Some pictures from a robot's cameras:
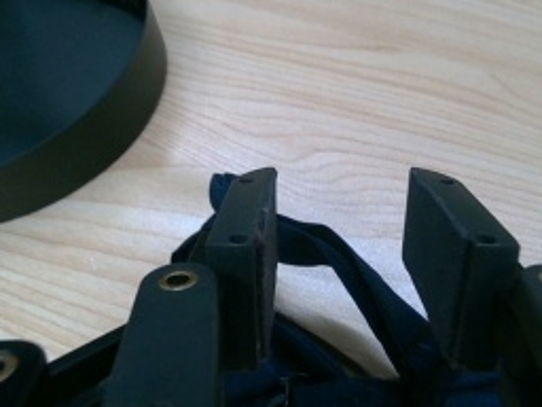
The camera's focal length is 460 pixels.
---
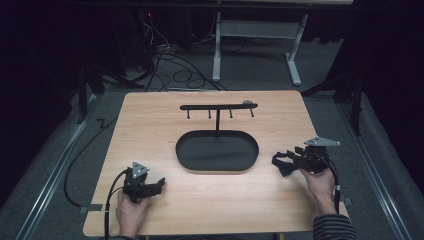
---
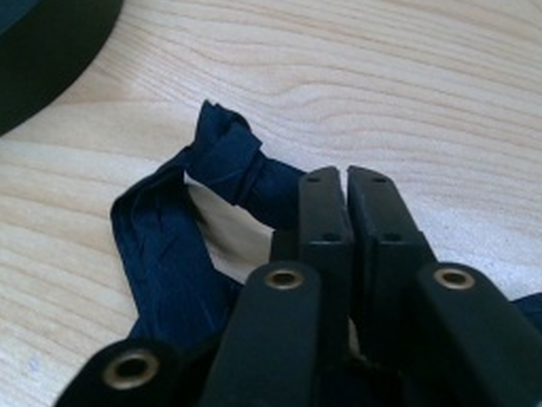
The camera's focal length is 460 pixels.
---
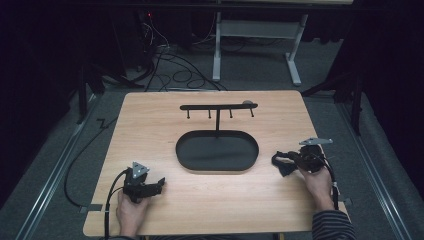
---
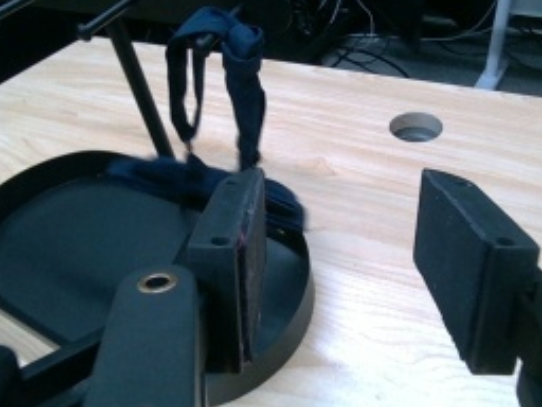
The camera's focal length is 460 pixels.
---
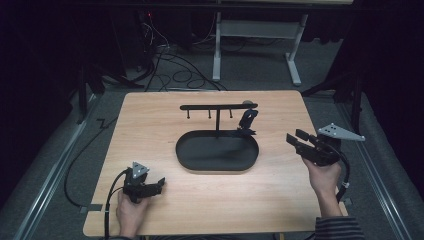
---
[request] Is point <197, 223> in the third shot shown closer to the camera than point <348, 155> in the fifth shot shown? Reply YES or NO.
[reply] YES.
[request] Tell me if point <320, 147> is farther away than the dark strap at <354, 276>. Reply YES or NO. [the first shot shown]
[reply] YES.
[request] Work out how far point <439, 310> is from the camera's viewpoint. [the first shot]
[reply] 8.3 centimetres.
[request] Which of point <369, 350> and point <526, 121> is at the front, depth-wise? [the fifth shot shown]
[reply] Point <369, 350>.
